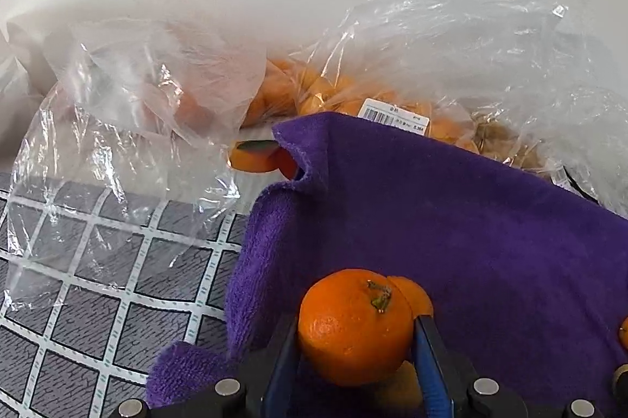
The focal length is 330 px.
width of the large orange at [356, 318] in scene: 3.6cm
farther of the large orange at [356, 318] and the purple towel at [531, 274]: the purple towel
